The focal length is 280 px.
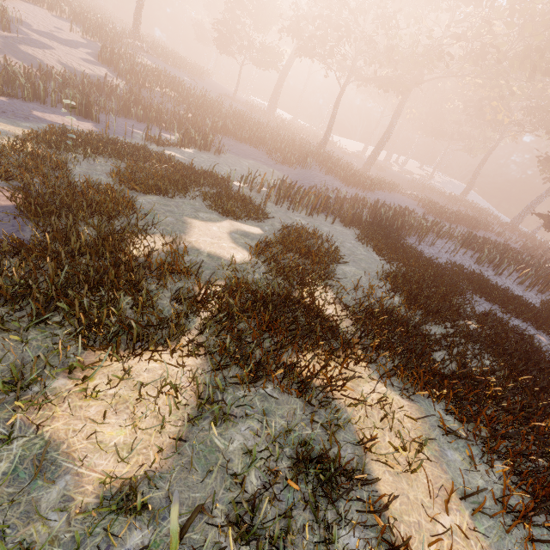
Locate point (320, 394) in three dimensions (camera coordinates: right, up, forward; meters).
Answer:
(0.73, -1.91, 4.39)

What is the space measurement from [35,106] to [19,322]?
52.3ft

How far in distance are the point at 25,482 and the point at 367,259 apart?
10.3 metres

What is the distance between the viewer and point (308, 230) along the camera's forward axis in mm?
10539

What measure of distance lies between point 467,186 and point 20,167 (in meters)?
63.7

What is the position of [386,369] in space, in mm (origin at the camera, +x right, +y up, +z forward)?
(2200, -1861, 5438)

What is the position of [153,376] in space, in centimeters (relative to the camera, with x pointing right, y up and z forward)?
(-165, -138, 372)

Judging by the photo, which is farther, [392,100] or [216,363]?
[392,100]

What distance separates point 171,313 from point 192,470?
8.36 feet

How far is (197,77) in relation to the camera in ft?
129

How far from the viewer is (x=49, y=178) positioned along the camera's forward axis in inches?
294

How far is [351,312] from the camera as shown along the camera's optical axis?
6840mm

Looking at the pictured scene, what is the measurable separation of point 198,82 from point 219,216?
3785cm

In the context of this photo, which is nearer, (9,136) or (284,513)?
(284,513)

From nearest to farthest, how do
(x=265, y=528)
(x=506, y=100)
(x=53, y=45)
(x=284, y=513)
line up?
(x=265, y=528) → (x=284, y=513) → (x=53, y=45) → (x=506, y=100)

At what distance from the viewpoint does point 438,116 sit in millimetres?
51688

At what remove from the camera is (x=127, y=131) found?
51.8ft

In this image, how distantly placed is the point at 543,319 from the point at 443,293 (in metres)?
5.38

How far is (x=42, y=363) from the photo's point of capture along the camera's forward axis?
11.1 feet

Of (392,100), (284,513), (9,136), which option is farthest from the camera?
(392,100)

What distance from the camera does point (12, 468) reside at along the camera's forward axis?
93.1 inches

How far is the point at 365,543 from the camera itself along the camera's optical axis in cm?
291
